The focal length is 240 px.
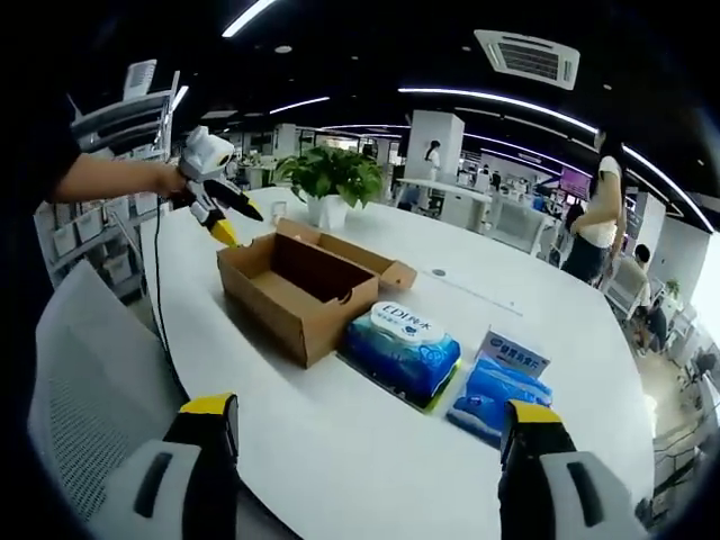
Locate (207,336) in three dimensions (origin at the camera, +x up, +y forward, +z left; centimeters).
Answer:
(-7.8, 32.4, 27.1)

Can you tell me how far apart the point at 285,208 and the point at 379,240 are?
15.29 inches

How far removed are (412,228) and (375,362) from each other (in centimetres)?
73.8

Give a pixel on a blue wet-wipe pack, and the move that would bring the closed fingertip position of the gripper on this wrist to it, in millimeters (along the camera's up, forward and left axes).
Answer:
(403, 351), offset (-20, 156, -30)

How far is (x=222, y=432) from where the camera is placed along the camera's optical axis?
0.213 feet

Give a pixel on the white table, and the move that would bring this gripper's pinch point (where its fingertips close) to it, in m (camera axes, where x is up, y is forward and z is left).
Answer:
[338,450], offset (-0.119, 0.087, 0.046)

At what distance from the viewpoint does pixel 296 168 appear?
70.4 cm

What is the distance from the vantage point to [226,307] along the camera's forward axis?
396 millimetres

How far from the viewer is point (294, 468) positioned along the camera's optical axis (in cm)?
18.7

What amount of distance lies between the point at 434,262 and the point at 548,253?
2.348 m

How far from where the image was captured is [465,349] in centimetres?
37.3

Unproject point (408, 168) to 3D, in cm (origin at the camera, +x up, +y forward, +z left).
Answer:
(302.3, 526.9, -96.4)

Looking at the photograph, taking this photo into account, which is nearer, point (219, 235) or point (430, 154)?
point (219, 235)

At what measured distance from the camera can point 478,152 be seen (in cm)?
534.3

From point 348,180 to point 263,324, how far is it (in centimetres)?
58.0

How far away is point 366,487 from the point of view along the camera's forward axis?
0.180 meters

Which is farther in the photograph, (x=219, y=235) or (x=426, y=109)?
(x=426, y=109)

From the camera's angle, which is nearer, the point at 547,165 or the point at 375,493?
the point at 375,493

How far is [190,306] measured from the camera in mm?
379
